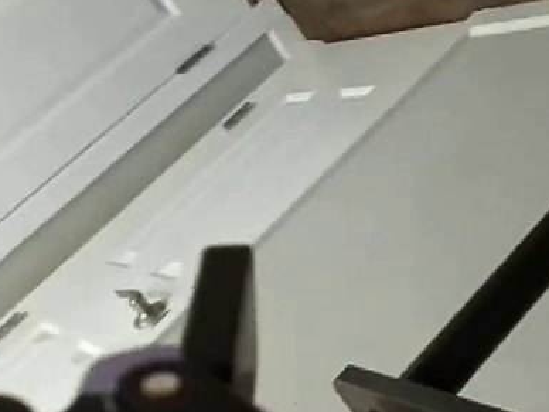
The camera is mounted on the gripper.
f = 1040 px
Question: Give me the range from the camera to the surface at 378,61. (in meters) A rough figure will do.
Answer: 2.3

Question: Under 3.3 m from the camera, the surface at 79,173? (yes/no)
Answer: yes

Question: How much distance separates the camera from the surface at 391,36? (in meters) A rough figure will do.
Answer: 2.4

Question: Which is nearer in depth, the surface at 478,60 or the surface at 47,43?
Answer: surface at 478,60

